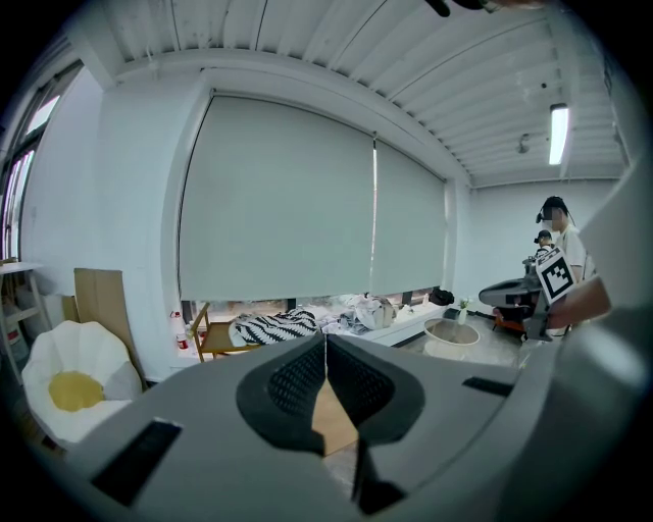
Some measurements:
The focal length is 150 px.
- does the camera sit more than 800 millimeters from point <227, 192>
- Yes.
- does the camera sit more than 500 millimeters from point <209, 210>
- Yes.
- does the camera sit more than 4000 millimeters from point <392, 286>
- No.
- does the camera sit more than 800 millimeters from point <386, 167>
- Yes.
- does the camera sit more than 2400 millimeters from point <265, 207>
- No.
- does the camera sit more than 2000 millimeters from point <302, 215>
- No.
